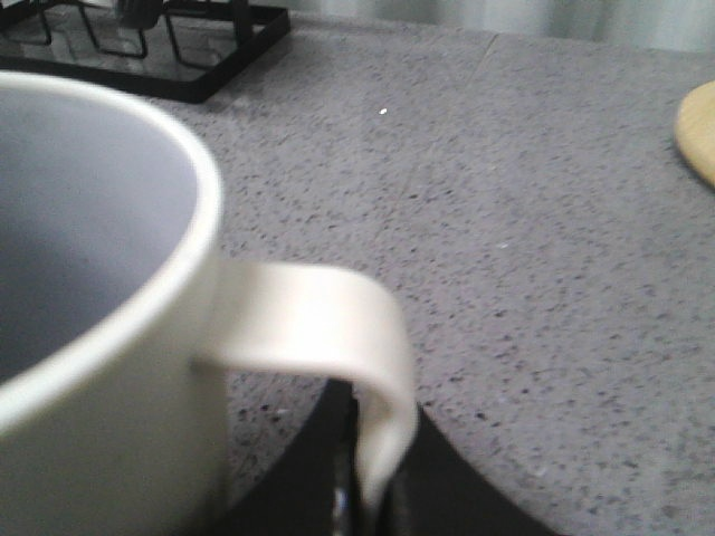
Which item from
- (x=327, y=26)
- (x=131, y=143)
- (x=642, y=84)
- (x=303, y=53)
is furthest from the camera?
(x=327, y=26)

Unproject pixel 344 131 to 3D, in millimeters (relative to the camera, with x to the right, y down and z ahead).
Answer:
(-9, -66, 287)

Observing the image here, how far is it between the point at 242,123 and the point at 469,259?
0.159 meters

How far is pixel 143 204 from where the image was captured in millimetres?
96

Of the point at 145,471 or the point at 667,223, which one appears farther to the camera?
the point at 667,223

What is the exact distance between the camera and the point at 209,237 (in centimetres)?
7.0

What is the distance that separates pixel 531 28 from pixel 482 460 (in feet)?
1.130

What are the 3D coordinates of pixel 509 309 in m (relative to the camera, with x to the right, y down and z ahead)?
(0.050, 0.018, 0.186)

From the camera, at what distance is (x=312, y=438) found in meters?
0.085

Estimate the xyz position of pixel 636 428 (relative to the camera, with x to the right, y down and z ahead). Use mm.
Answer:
(75, 47, 151)

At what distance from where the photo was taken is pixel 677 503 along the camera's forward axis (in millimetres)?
134

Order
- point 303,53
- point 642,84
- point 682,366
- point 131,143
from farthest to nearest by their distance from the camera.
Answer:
point 303,53 > point 642,84 > point 682,366 > point 131,143

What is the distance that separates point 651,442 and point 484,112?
19.8 cm

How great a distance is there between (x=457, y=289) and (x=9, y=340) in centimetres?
13.4

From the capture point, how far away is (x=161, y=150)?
3.50 inches

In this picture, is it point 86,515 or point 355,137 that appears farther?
point 355,137

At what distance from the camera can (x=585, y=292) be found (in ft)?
0.627

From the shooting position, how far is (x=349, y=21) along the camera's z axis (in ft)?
1.374

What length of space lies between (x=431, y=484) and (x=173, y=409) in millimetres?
35

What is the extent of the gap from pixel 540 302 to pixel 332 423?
0.120 meters

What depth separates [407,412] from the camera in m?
0.075

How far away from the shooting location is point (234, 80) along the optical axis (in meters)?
0.343

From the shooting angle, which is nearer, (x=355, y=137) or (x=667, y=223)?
(x=667, y=223)
